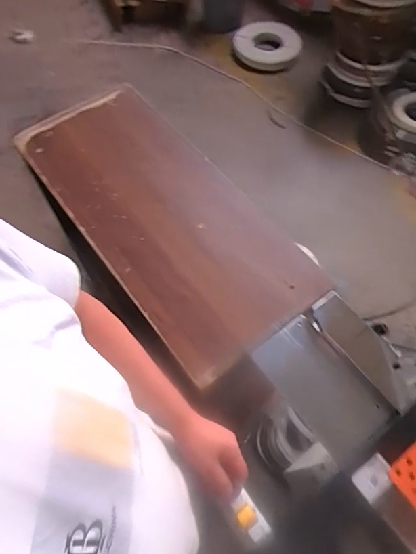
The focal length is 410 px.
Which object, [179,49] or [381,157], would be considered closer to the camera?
[381,157]

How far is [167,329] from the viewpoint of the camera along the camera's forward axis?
790 millimetres

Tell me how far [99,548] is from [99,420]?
8.6 cm

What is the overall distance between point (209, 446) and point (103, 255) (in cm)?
45.1

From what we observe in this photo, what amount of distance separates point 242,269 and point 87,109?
0.602 meters

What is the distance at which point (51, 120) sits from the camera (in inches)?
40.36

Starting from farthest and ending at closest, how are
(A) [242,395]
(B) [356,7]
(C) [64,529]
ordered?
(B) [356,7] > (A) [242,395] > (C) [64,529]

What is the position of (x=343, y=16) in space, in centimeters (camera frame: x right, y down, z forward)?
(70.1, -135.2, 210.3)

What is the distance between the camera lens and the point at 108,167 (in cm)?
98.7

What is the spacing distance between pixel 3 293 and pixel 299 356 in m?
0.617

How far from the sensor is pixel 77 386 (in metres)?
0.324

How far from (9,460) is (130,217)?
711 mm

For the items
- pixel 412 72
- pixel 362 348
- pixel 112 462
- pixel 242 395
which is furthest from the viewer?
pixel 412 72

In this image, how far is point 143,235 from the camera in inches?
34.88

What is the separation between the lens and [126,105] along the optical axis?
1.124 metres

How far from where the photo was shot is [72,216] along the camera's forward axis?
92.1 centimetres

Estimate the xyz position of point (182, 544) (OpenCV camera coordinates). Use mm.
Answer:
(-26, 274, 414)

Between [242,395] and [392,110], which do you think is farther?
[392,110]

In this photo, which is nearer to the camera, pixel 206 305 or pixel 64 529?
pixel 64 529

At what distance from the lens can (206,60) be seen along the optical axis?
8.399ft

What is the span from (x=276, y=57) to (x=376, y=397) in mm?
2295

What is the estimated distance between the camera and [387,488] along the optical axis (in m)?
0.616

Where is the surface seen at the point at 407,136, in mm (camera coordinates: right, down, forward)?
(1015, -715, 2062)
